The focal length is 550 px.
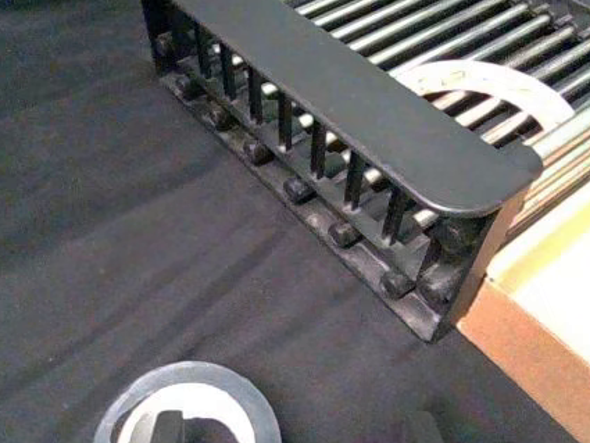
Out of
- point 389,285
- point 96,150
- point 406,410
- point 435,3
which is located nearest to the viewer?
point 406,410

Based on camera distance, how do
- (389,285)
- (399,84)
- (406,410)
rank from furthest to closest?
(389,285)
(406,410)
(399,84)

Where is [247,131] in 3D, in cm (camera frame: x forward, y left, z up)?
(27.9, 2.4, 4.5)

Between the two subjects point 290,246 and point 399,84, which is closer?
point 399,84

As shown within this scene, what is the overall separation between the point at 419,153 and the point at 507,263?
0.062 meters

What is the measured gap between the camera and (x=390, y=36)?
329mm

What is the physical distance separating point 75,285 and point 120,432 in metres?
0.081

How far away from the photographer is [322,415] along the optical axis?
0.193 m

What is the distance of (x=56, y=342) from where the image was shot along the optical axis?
21.3 centimetres

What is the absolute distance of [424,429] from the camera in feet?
0.543

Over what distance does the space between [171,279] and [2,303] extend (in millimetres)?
72

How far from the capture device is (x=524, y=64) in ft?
1.032

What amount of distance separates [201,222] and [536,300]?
14.8cm

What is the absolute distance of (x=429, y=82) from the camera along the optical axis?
11.36 inches

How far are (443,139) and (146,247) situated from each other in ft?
0.468

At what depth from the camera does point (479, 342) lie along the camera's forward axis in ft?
0.686

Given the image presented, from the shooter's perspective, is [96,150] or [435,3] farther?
[435,3]

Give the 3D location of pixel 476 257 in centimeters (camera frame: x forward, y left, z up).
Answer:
(16.5, -5.4, -1.1)

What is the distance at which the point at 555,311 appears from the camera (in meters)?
0.220

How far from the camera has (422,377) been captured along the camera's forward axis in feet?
0.665

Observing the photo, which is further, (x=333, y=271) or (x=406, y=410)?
(x=333, y=271)

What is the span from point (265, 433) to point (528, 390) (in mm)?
100

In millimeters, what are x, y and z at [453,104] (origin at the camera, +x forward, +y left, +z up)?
(290, -81, 60)
